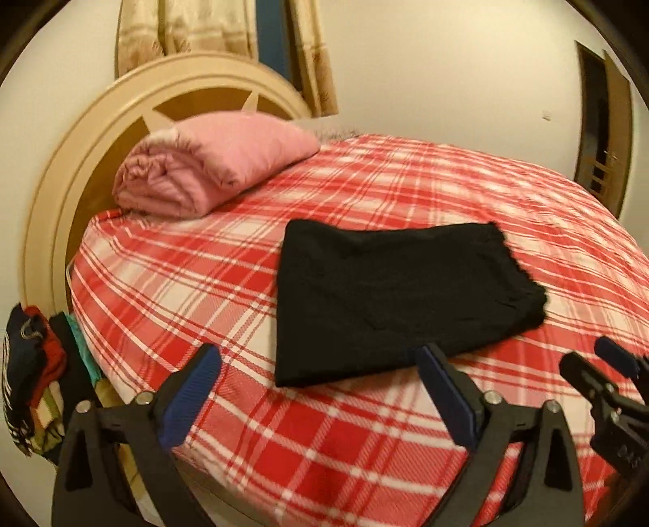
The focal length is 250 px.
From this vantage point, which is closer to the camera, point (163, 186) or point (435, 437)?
point (435, 437)

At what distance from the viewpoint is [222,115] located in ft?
1.74

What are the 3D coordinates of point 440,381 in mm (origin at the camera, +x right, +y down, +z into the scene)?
(51, 43, 87)

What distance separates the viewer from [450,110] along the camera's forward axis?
4.709 ft

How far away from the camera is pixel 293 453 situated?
0.17 m

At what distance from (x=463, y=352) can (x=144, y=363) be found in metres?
0.34

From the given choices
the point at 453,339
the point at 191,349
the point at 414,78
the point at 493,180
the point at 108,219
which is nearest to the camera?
the point at 453,339

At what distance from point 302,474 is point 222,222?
0.43 metres

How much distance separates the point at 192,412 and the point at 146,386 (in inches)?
8.62

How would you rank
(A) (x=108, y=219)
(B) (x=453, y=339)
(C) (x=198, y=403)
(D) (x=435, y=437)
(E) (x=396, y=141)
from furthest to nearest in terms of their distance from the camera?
1. (E) (x=396, y=141)
2. (A) (x=108, y=219)
3. (B) (x=453, y=339)
4. (D) (x=435, y=437)
5. (C) (x=198, y=403)

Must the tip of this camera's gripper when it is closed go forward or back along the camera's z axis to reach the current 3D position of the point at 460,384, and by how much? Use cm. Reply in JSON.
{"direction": "back", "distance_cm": 5.4}

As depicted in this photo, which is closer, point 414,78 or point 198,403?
point 198,403

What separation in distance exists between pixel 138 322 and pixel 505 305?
17.81 inches

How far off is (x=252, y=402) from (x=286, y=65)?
1.94 metres

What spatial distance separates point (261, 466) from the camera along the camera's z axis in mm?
158

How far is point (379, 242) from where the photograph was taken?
29.7 centimetres

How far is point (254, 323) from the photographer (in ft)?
0.84

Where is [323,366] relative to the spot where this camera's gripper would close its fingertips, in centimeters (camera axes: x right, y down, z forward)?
(0.5, 3.5, 5.4)

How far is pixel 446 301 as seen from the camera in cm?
21.8

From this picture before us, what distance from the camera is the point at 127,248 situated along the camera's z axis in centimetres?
42.6

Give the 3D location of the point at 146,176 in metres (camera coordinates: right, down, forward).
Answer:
(-0.397, -0.233, 0.444)

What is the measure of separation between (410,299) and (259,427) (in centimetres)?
18.2

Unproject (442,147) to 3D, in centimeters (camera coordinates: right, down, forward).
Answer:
(64.6, -66.0, 103.2)

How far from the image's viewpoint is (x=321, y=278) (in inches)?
10.16

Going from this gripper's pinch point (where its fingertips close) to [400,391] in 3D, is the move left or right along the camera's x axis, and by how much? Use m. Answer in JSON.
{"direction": "right", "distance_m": 0.072}

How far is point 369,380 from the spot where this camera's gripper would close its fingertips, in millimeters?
101
